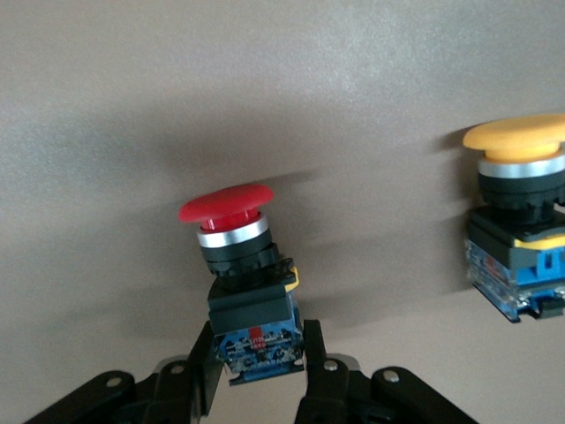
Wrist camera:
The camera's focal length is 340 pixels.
Depth-wise, the spot at pixel (x=490, y=196) or the spot at pixel (x=317, y=251): which comes first?
spot at pixel (x=490, y=196)
How far would I have to move to get from the orange-capped button at (x=519, y=231) to the spot at pixel (x=33, y=276) in a straight line in mm?
219
Estimate how far from the lens the spot at pixel (x=463, y=134) is. (in mm)
147
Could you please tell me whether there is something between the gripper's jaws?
Yes, there is.
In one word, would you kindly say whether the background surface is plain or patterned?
Plain
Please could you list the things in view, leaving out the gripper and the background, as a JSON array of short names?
["red-capped push button", "yellow-capped push button"]
Along the viewing direction, how far away is the orange-capped button at (x=519, y=231) in mm?
127
